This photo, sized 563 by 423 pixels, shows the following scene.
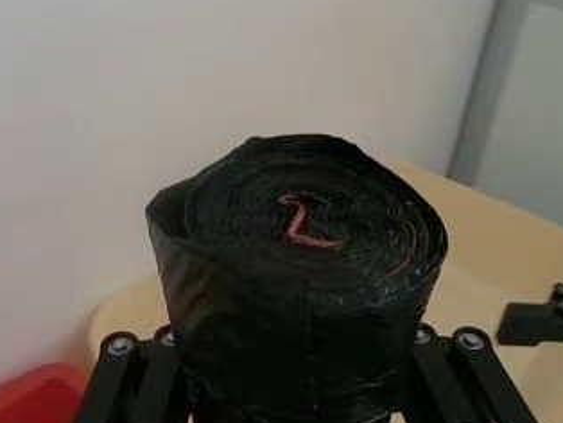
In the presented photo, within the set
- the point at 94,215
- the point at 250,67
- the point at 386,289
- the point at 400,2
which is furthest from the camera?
the point at 400,2

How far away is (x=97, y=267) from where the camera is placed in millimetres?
404

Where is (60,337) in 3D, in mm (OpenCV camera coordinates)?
(-126, 72, 398)

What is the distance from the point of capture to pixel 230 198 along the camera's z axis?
14.1cm

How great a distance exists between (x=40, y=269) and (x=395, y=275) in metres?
0.280

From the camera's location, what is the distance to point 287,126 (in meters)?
0.509

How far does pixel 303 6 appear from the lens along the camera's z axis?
0.464m

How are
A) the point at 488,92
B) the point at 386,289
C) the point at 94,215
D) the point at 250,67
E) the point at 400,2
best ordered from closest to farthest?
the point at 386,289
the point at 94,215
the point at 250,67
the point at 400,2
the point at 488,92

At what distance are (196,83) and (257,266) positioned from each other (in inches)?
11.86

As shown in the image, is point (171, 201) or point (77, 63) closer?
point (171, 201)

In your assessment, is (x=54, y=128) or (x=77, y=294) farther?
(x=77, y=294)

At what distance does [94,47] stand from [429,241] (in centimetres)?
25.2

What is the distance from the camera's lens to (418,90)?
65.1 centimetres

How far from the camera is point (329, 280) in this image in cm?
12.4

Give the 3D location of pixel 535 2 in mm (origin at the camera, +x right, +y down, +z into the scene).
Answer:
(238, -196, 668)

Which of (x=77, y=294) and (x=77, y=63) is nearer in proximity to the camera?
(x=77, y=63)

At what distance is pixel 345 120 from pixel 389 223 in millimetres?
442

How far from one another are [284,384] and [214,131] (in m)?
0.324

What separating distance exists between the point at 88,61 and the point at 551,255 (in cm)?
36.2

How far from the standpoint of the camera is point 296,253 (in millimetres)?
129

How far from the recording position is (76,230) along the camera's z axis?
14.85 inches

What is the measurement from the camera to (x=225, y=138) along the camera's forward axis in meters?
0.457

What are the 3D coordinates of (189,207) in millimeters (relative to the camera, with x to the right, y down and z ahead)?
(-18, -1, 140)
